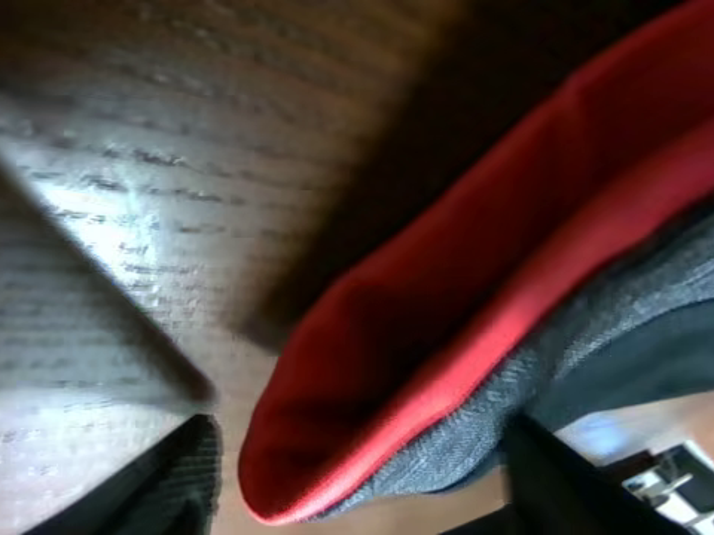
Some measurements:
Check whether the distance from the camera to the surface at (567, 21) exceeds 100 millimetres. True or false?
=> False.
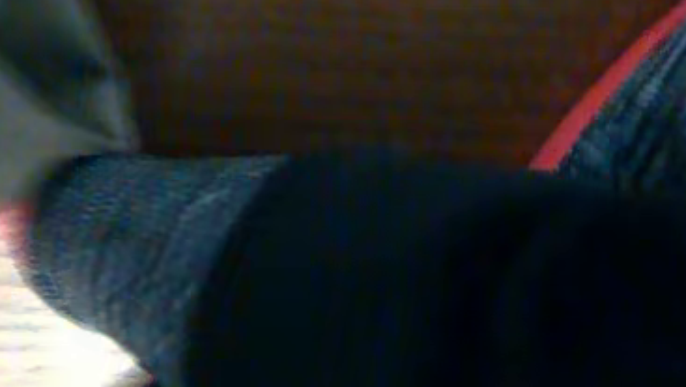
Check whether the distance from the camera to the surface at (77, 195) exceeds 140 millimetres. True or false?
=> False.
